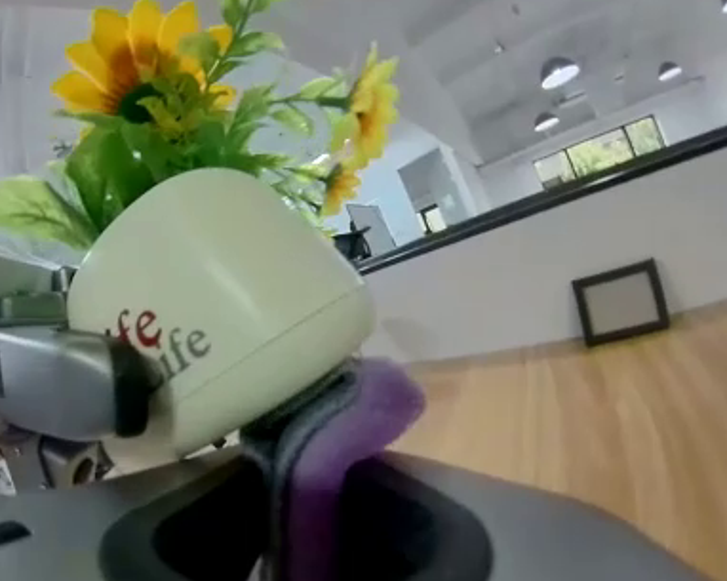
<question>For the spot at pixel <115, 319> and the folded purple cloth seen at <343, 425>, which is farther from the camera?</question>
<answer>the folded purple cloth seen at <343, 425></answer>
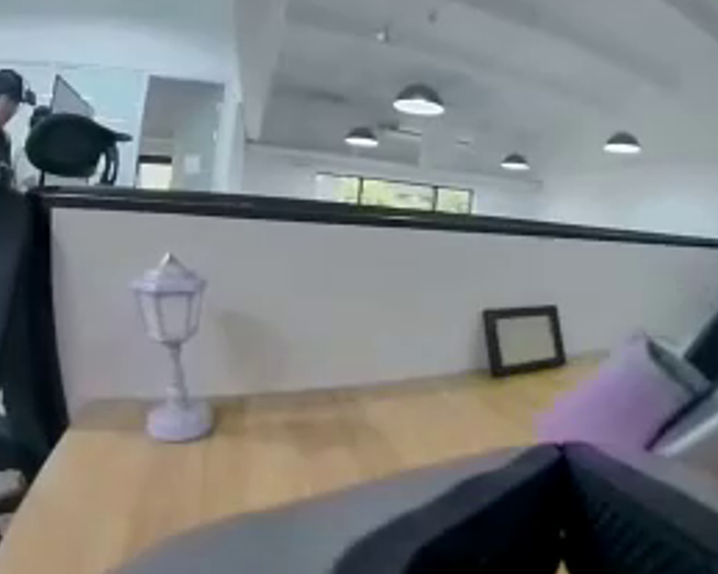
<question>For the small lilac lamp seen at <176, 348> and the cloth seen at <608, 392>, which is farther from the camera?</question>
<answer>the small lilac lamp</answer>
